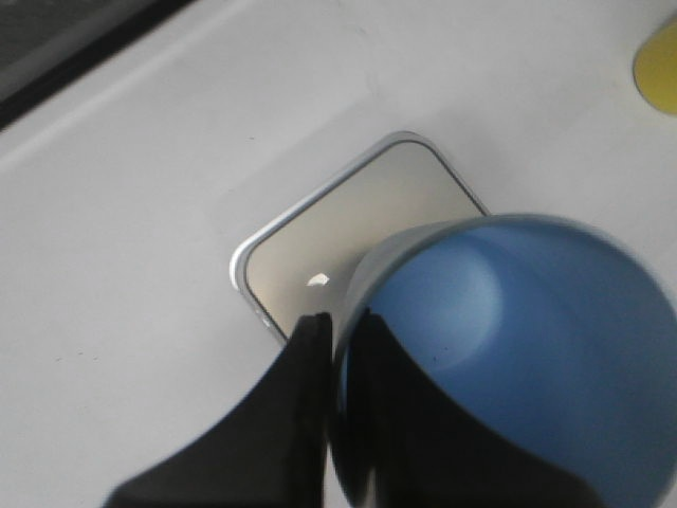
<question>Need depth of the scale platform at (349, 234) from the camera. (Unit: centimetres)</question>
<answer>29.3</answer>
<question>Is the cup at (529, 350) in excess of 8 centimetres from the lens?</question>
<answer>yes</answer>
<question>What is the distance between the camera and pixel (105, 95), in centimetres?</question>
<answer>33.4</answer>
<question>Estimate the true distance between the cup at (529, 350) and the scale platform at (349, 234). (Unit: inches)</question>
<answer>5.4</answer>
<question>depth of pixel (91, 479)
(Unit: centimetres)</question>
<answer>30.0</answer>
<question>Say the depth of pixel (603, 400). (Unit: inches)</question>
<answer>5.9</answer>
